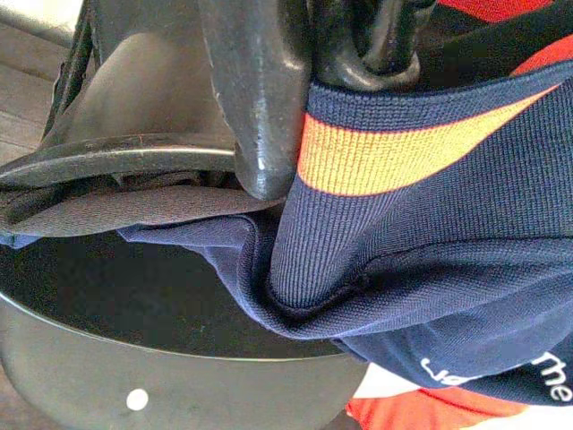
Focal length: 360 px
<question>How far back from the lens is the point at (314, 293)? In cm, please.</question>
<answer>9.3 cm</answer>
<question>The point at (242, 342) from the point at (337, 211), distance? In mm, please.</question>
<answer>312 mm</answer>
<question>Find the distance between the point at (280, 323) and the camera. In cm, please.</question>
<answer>9.8 cm</answer>
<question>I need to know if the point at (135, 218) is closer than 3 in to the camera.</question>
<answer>No</answer>
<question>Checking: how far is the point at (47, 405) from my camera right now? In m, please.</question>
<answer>0.350 m</answer>
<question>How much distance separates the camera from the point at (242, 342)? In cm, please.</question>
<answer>35.3 cm</answer>
